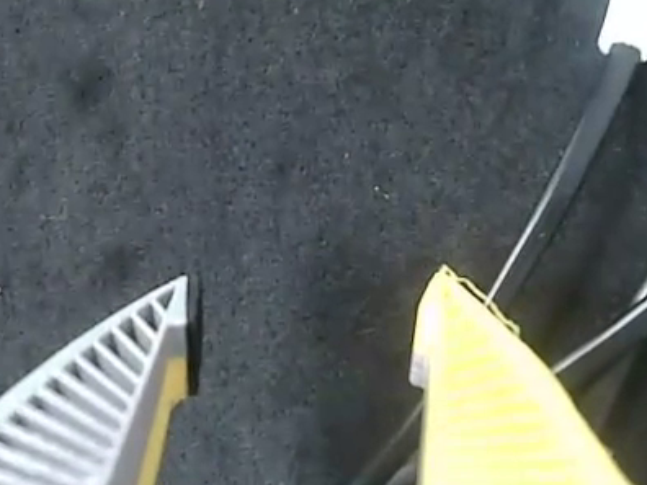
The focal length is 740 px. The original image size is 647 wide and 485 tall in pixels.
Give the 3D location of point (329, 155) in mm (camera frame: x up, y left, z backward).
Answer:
(18, -1, -158)

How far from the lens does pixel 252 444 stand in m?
0.15

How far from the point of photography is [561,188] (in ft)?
0.49

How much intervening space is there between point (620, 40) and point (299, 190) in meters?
0.07

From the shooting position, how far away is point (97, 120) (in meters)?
0.17

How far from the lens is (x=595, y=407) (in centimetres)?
14.2

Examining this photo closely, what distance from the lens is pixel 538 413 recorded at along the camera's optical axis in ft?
0.32

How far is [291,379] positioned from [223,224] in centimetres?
3.5

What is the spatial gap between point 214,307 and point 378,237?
0.122ft

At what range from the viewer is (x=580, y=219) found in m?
0.15

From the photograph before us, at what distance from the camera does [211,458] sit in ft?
0.50

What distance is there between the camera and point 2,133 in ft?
0.57

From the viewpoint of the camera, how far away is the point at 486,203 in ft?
0.49

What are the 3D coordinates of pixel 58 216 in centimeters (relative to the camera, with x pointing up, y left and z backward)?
(0.6, 6.1, -16.7)

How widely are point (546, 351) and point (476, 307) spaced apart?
0.106ft

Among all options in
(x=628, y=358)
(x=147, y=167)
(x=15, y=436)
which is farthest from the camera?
(x=147, y=167)

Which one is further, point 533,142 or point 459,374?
point 533,142

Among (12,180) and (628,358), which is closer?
(628,358)

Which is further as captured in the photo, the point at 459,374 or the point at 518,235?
the point at 518,235

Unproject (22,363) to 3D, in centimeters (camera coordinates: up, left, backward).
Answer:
(-2.7, 6.7, -16.2)

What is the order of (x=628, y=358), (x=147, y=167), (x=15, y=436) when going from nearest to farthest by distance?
(x=15, y=436)
(x=628, y=358)
(x=147, y=167)

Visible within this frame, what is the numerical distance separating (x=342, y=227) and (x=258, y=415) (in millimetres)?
41

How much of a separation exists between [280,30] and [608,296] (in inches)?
3.39
